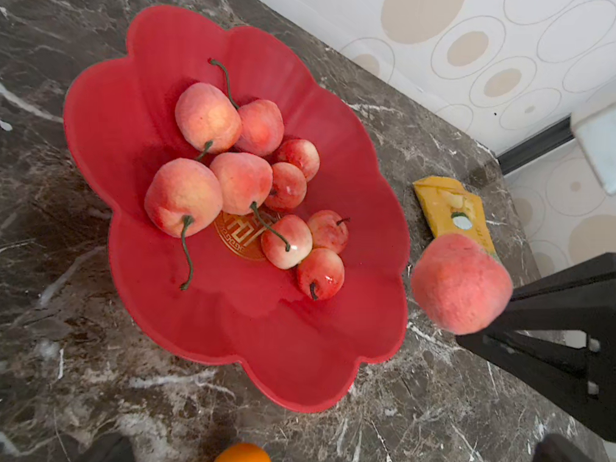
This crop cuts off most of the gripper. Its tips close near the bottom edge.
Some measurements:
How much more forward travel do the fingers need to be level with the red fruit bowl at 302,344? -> 14.1 cm more.
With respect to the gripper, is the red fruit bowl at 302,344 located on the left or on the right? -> Left!
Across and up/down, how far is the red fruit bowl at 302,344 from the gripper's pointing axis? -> Move 1.8 cm to the left and 9.6 cm down.
